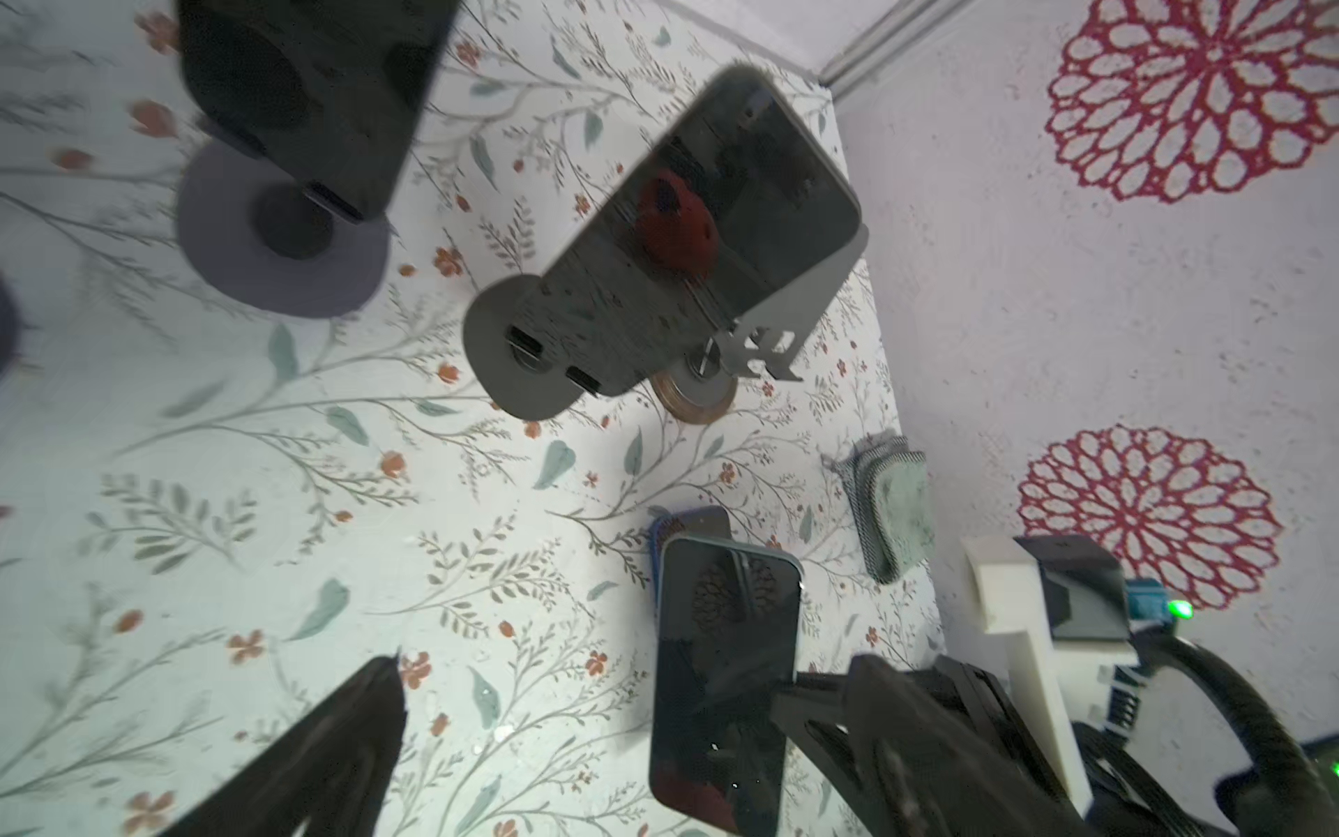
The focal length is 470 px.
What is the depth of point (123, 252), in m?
0.182
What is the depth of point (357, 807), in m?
0.080
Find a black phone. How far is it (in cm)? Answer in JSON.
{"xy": [736, 207], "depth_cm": 16.5}
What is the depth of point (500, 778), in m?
0.232
